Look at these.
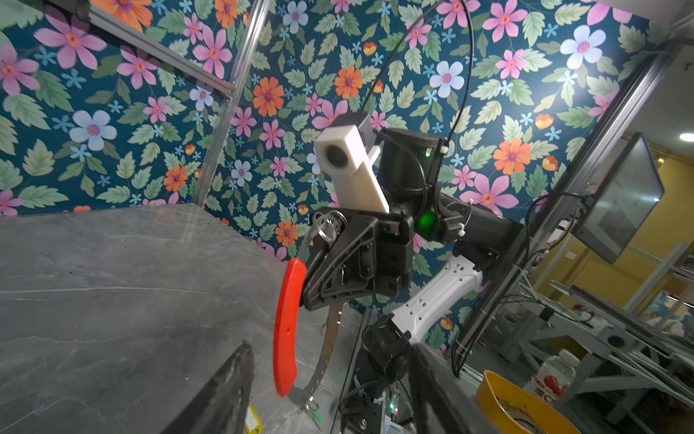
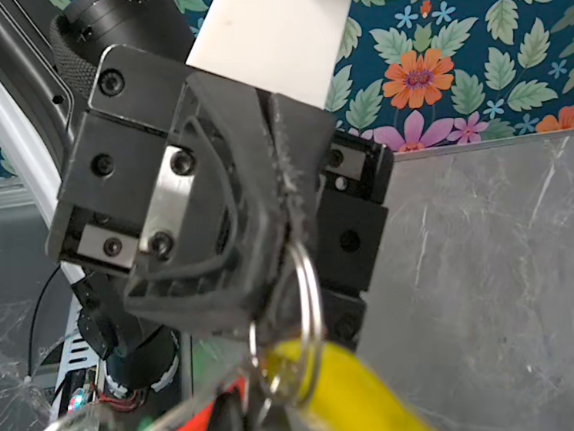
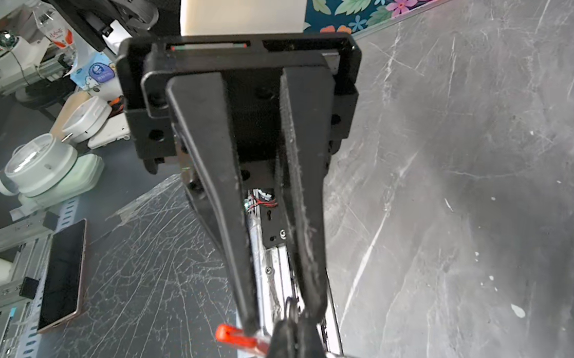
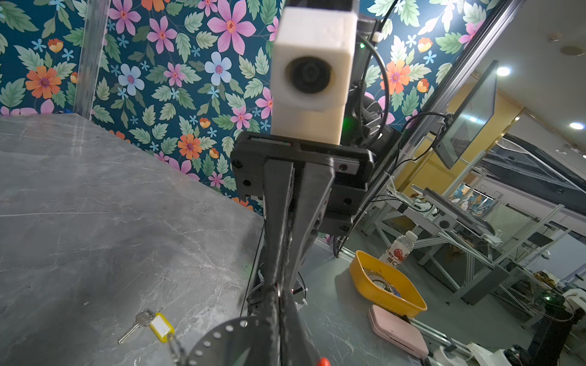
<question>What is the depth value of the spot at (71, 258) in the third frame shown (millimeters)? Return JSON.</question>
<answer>{"result_mm": 618}</answer>
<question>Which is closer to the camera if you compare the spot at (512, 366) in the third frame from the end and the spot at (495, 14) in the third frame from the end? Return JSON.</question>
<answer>{"result": "spot at (512, 366) in the third frame from the end"}</answer>
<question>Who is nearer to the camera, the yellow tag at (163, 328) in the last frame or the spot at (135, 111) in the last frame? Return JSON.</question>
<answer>{"result": "yellow tag at (163, 328) in the last frame"}</answer>
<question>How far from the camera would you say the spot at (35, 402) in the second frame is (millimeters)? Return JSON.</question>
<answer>{"result_mm": 487}</answer>
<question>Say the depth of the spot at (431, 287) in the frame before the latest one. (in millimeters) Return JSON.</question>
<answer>{"result_mm": 407}</answer>
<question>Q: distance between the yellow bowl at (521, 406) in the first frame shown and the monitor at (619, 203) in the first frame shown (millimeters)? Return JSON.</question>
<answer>{"result_mm": 520}</answer>
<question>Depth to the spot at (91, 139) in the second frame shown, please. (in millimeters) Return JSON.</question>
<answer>{"result_mm": 150}</answer>
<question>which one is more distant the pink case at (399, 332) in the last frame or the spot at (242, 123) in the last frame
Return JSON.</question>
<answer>{"result": "spot at (242, 123) in the last frame"}</answer>
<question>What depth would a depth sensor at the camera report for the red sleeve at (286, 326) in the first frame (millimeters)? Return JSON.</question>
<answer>{"result_mm": 147}</answer>
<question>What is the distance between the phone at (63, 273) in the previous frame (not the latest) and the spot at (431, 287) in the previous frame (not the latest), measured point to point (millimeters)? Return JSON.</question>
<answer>{"result_mm": 576}</answer>
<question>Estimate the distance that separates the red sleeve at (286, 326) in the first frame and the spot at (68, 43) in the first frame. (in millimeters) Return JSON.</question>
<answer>{"result_mm": 686}</answer>
